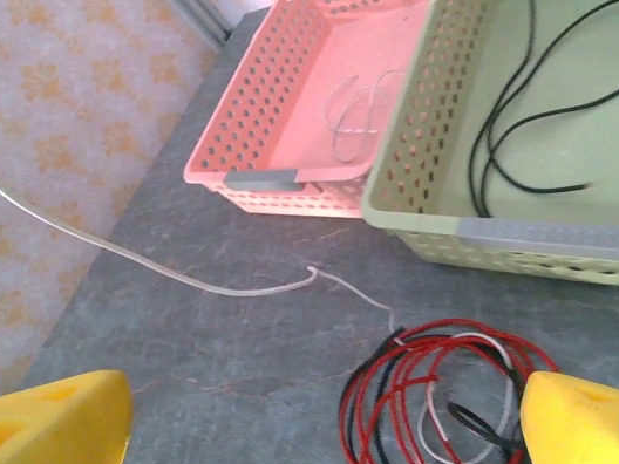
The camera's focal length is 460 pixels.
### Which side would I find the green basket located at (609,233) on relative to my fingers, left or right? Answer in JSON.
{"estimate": "right"}

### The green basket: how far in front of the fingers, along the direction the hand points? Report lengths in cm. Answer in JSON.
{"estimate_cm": 10.2}

